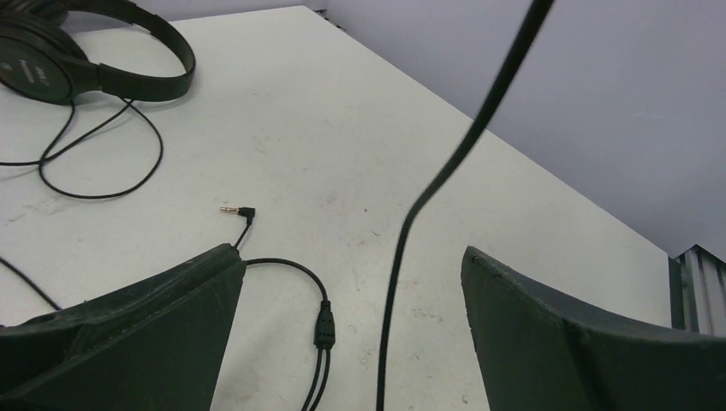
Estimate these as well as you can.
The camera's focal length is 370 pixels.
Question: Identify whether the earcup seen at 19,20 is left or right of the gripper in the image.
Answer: Left.

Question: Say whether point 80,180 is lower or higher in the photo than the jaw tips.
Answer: Higher.

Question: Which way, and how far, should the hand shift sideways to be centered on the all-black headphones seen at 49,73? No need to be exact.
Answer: 0.25 metres to the left.

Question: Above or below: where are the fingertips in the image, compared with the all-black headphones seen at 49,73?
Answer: Below.

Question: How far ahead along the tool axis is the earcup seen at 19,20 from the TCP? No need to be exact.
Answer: ~0.21 metres.

